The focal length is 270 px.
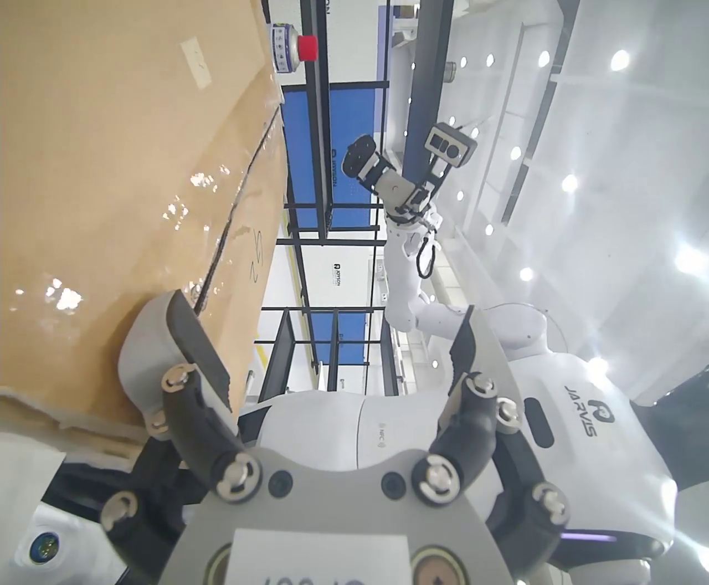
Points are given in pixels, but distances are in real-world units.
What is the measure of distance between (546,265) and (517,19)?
13.071 ft

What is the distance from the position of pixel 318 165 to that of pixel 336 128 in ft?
6.82

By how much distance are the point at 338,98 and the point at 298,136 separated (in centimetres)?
49.0

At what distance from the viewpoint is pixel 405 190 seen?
384 millimetres

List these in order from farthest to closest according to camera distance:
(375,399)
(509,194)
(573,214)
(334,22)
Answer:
(509,194) → (573,214) → (334,22) → (375,399)

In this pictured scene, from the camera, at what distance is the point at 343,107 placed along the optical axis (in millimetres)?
2417

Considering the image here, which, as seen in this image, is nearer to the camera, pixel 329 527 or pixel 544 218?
pixel 329 527

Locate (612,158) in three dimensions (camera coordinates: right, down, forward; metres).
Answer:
(3.528, -1.783, 3.112)

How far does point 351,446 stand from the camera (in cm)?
42.1

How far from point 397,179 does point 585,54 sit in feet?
16.88

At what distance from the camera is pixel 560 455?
307 millimetres

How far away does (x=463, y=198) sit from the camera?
18.803 feet

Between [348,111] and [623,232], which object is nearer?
[348,111]

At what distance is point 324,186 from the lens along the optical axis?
0.95 metres

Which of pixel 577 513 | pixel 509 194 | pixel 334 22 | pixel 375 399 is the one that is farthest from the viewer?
pixel 509 194

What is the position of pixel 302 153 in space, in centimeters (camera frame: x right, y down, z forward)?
(-36.8, -143.5, 262.4)

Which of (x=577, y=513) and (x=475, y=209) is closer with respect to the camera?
(x=577, y=513)

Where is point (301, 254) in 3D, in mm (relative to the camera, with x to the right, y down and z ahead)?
(-489, -557, 3479)

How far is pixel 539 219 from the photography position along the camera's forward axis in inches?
169.04

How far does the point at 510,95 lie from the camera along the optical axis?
13.999ft

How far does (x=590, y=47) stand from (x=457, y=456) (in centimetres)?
545.4

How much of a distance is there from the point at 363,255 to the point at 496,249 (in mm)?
3296

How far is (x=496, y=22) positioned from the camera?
411.9 centimetres
